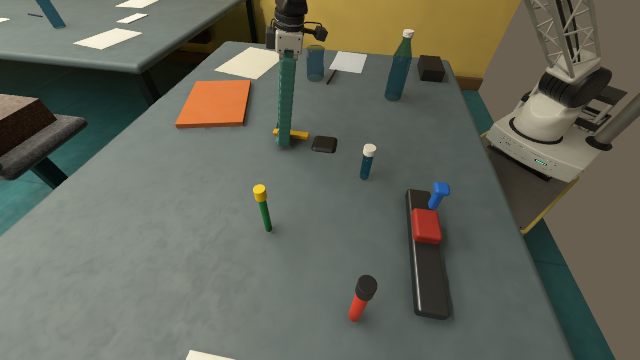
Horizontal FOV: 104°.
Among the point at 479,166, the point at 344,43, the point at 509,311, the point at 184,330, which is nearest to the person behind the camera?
the point at 184,330

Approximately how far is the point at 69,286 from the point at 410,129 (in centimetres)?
96.1

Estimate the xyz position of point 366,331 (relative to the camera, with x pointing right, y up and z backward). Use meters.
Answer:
(0.083, -0.271, -0.453)

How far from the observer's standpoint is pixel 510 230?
0.602 meters

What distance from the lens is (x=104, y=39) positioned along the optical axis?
4.433ft

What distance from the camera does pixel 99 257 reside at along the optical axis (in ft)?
1.762

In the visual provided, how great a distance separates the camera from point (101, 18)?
1.601 metres

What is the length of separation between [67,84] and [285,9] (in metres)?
3.155

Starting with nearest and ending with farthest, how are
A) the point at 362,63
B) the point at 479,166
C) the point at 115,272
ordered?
the point at 115,272 → the point at 479,166 → the point at 362,63

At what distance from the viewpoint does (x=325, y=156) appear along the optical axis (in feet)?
2.513

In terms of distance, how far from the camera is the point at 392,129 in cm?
86.5

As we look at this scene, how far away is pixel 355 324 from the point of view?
46.1cm

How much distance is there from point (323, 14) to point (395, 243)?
242.0cm

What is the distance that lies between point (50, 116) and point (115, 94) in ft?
4.304

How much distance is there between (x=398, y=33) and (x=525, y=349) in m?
2.537

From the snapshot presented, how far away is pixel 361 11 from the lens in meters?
2.259

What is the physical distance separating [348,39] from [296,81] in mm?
1690

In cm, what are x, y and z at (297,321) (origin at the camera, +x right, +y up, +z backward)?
(-4.1, -25.8, -46.2)

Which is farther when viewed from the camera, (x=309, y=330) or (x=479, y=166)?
(x=479, y=166)

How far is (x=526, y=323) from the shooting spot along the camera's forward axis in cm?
46.7

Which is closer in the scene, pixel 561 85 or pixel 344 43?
pixel 561 85

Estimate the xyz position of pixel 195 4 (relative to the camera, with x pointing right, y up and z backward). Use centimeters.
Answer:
(-91.4, 128.8, -185.9)

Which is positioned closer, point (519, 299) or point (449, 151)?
point (519, 299)
